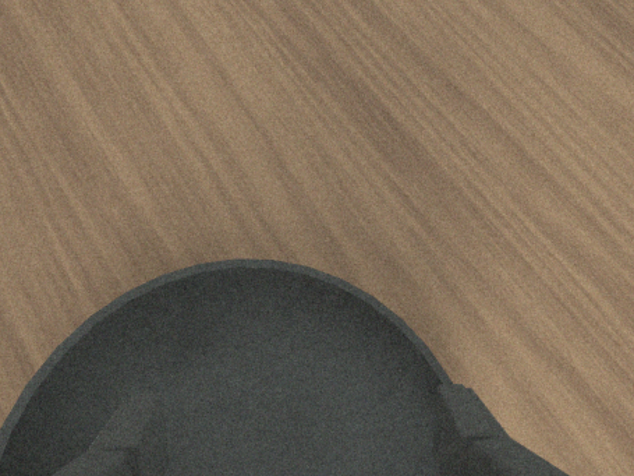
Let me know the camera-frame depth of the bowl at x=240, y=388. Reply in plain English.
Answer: Looking through the camera, the bowl at x=240, y=388 is about 17 centimetres away.
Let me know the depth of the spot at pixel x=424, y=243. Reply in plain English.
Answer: Looking through the camera, the spot at pixel x=424, y=243 is about 21 centimetres away.
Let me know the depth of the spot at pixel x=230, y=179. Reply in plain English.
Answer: Looking through the camera, the spot at pixel x=230, y=179 is about 21 centimetres away.
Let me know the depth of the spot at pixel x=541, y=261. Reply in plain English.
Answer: Looking through the camera, the spot at pixel x=541, y=261 is about 22 centimetres away.
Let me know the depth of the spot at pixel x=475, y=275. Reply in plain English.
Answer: Looking through the camera, the spot at pixel x=475, y=275 is about 21 centimetres away.
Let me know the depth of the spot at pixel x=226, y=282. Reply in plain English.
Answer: Looking through the camera, the spot at pixel x=226, y=282 is about 16 centimetres away.
